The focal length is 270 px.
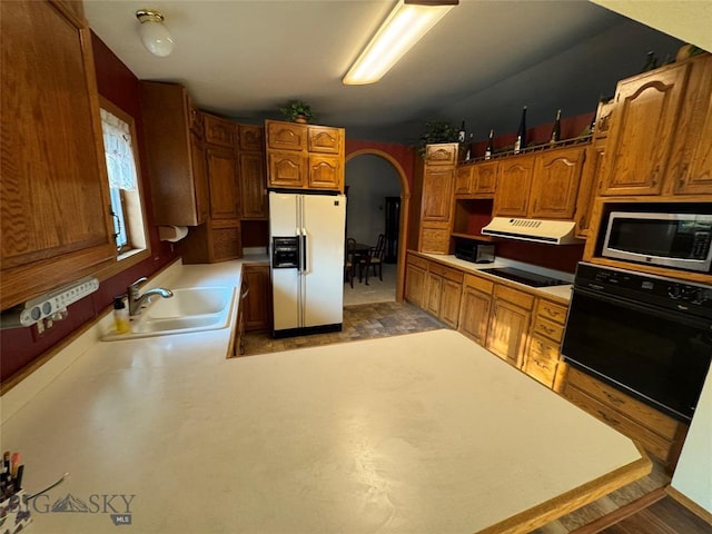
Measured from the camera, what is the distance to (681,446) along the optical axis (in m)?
1.58

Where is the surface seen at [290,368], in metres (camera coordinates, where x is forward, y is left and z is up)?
(1.09, 0.26, -0.40)

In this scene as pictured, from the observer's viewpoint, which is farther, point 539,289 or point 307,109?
point 307,109

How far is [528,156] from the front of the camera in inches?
107

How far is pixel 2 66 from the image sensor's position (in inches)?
21.6

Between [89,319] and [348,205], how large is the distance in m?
6.36

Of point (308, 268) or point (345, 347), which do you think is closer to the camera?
point (345, 347)

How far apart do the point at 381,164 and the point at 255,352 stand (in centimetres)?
582

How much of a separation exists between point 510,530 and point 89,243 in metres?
1.29

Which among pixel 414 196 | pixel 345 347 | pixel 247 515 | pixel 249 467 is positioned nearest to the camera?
pixel 247 515

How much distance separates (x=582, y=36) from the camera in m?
1.96

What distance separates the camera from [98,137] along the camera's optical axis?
0.88m

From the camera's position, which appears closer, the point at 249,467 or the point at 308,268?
the point at 249,467

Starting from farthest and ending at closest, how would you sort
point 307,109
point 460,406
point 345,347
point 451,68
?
1. point 307,109
2. point 451,68
3. point 345,347
4. point 460,406

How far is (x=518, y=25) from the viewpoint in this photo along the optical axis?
1821 mm

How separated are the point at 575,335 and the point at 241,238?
12.0ft

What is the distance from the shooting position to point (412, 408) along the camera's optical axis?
0.88 meters

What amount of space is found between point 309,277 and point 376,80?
6.74ft

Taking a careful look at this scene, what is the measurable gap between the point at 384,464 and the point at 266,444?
1.03 feet

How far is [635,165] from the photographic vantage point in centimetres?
171

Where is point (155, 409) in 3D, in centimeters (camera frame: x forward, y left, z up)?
(86, 63, -45)

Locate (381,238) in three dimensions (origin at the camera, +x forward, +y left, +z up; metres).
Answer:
(6.06, -0.55, 0.63)

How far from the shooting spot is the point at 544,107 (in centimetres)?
288
